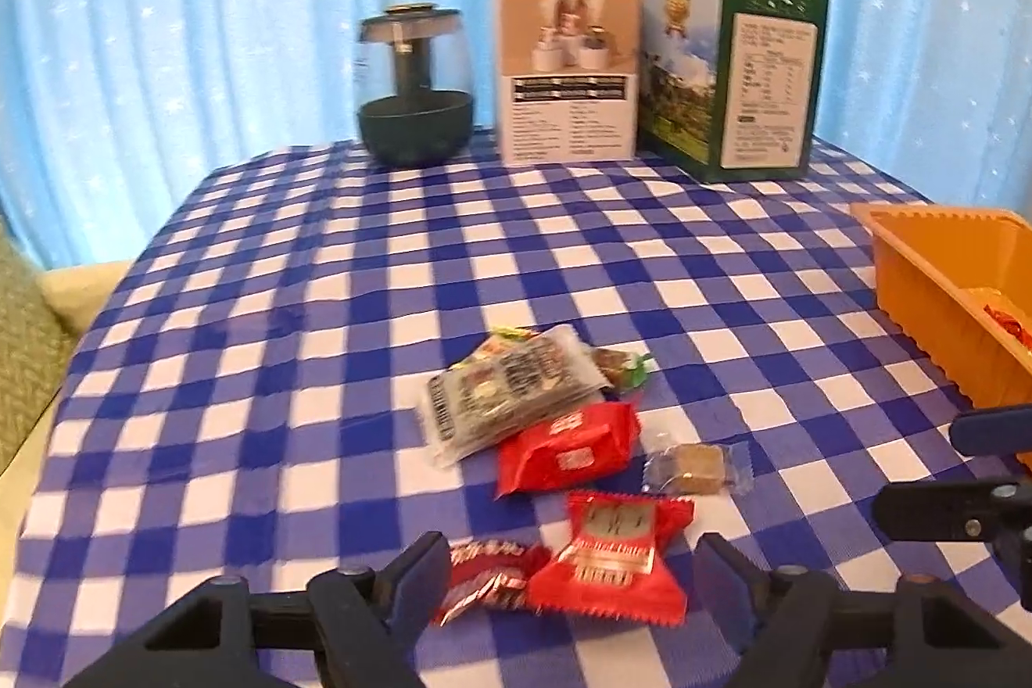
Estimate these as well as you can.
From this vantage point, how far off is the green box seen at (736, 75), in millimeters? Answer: Relative to the camera, the green box seen at (736, 75) sits at a depth of 455 millimeters.
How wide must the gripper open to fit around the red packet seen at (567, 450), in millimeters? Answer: The red packet seen at (567, 450) is roughly 29 millimeters across.
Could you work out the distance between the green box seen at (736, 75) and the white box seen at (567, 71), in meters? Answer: Measured point to point, the green box seen at (736, 75) and the white box seen at (567, 71) are 0.16 meters apart.
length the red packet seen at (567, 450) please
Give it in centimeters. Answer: In the real world, the longest dimension of the red packet seen at (567, 450) is about 6 centimeters.
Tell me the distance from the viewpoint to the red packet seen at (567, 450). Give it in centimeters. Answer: The red packet seen at (567, 450) appears at a camera distance of 24 centimeters.
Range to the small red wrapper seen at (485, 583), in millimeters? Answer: The distance between the lens and the small red wrapper seen at (485, 583) is 200 millimeters.
